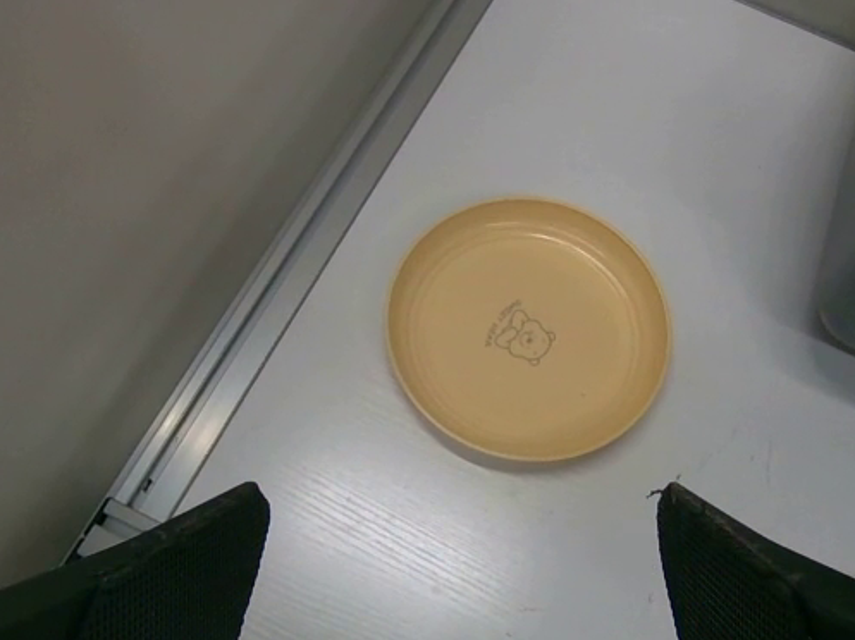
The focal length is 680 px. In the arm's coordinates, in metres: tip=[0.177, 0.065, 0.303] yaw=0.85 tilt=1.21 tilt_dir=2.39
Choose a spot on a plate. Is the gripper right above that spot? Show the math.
Plate: pixel (528, 327)
Going straight down, the gripper lands at: (431, 592)
Error right in the picture ~ 0.063 m
Error up in the picture ~ 0.183 m
Picture right, in the arm's axes = (cos(yaw), sin(yaw)) = (cos(0.85), sin(0.85)) = (0.660, 0.751)
Picture up, in the arm's axes = (-sin(yaw), cos(yaw)) = (-0.751, 0.660)
Move = error right * picture right + error up * picture up = 0.063 * (0.660, 0.751) + 0.183 * (-0.751, 0.660) = (-0.096, 0.168) m
Goal = tip + move = (0.177, 0.065) + (-0.096, 0.168) = (0.081, 0.233) m
Length of the move = sqrt((-0.096)**2 + 0.168**2) = 0.193 m
Lined up (within 0.02 m)? 0.193 >= 0.02, so no
